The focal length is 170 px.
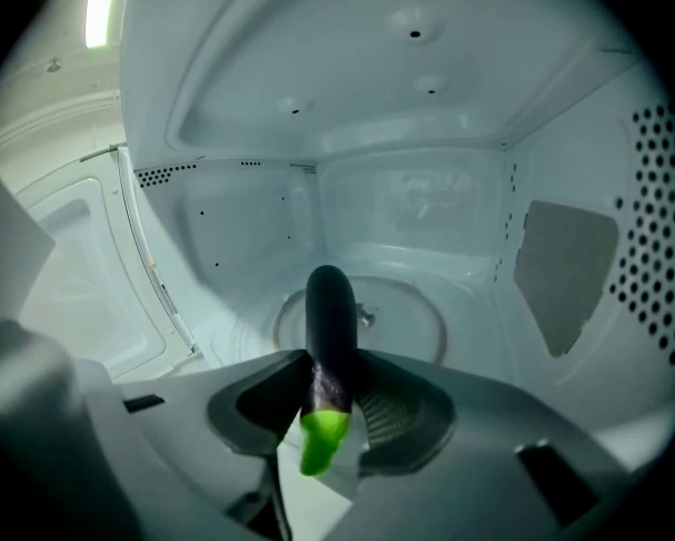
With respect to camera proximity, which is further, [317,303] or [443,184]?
[443,184]

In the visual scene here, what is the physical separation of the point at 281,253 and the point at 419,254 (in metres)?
0.219

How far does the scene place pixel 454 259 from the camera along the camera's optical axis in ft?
0.726

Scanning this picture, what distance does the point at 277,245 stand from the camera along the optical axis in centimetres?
25.3

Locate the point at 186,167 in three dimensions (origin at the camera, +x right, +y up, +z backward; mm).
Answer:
(-147, 101, -113)

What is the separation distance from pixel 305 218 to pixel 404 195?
0.543 ft

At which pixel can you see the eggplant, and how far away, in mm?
[330, 314], 112 mm

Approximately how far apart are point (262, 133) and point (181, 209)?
11.3 centimetres

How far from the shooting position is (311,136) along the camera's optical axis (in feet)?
0.580

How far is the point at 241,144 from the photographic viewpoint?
131 millimetres

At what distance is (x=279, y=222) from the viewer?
0.248m

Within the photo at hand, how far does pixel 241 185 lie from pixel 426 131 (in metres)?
0.237

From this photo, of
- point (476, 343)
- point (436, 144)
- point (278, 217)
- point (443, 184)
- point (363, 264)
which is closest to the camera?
point (476, 343)

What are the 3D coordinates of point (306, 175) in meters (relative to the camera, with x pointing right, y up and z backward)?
(-0.051, 0.159, -0.254)

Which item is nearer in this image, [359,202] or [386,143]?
[386,143]

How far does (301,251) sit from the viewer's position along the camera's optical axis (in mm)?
292

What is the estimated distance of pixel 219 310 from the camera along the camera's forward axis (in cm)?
17.4

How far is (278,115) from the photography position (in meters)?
0.116
